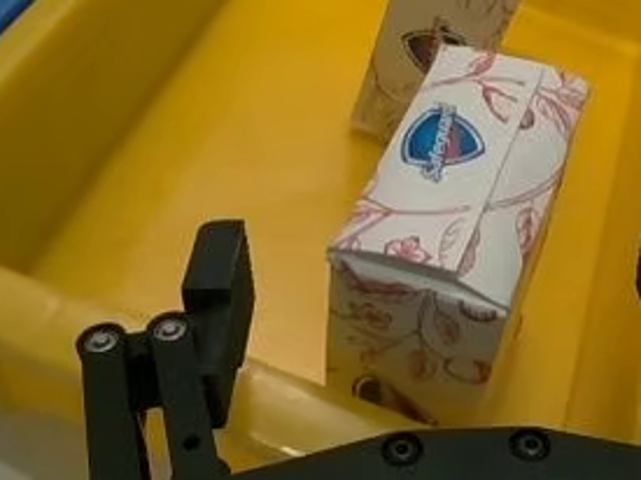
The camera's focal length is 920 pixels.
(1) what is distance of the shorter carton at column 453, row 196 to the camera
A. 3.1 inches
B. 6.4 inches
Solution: B
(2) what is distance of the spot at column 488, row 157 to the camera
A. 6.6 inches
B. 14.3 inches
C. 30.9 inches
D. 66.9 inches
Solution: A
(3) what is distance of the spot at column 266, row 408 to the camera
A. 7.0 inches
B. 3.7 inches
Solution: A
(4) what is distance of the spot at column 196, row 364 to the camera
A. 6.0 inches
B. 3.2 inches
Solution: A
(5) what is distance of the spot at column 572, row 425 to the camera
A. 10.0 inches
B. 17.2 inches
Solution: A
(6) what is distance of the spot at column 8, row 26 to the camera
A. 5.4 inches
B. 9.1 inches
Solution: B
